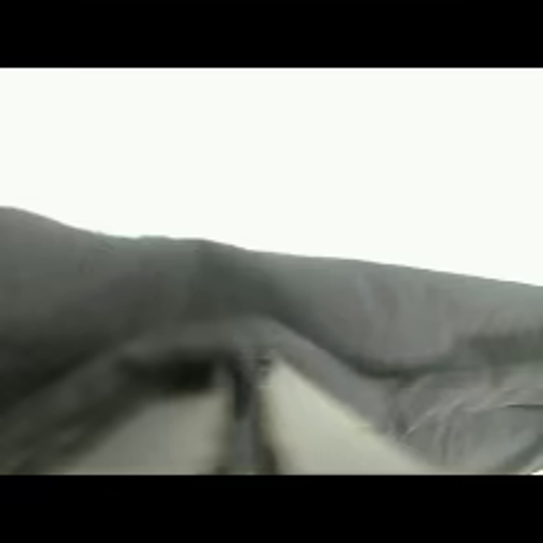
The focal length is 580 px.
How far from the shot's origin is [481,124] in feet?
1.047

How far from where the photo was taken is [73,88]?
17.5 cm

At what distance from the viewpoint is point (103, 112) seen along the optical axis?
18.3 centimetres

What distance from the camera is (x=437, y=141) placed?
29.9cm

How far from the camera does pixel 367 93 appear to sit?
255 mm

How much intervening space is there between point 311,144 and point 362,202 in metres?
0.047

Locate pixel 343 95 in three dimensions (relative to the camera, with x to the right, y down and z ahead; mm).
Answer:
(38, -79, 247)

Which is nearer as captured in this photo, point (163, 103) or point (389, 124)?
point (163, 103)

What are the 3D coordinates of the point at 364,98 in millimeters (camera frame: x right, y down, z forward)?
(49, -80, 256)

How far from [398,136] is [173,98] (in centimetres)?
12.7

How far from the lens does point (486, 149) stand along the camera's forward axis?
0.329 meters

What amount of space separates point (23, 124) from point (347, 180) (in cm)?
14.6

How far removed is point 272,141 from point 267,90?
20 millimetres

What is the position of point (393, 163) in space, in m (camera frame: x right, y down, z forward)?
(0.068, -0.057, 0.282)

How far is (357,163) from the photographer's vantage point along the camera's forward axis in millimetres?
266

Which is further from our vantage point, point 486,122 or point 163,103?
point 486,122

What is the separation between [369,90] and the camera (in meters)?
0.256

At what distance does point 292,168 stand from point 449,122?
0.359 feet

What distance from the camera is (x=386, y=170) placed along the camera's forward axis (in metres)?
0.281

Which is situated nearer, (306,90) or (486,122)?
(306,90)
